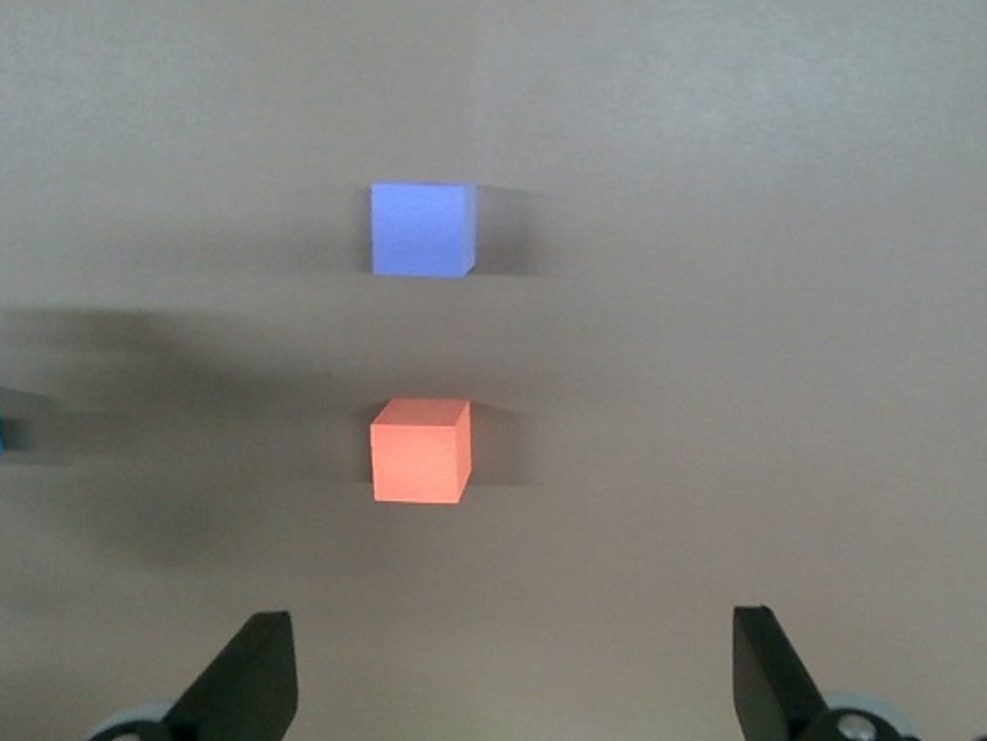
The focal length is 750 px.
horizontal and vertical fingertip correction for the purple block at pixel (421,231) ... 7.9 cm to the left; 10.0 cm up
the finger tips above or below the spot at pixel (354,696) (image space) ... above
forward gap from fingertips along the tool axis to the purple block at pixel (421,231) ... 33.9 cm
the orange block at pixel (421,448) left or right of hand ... left
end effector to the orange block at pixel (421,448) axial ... 36.5 cm
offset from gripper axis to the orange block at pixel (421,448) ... 8.7 cm to the left; 5.3 cm down
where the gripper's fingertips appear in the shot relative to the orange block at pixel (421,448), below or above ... below
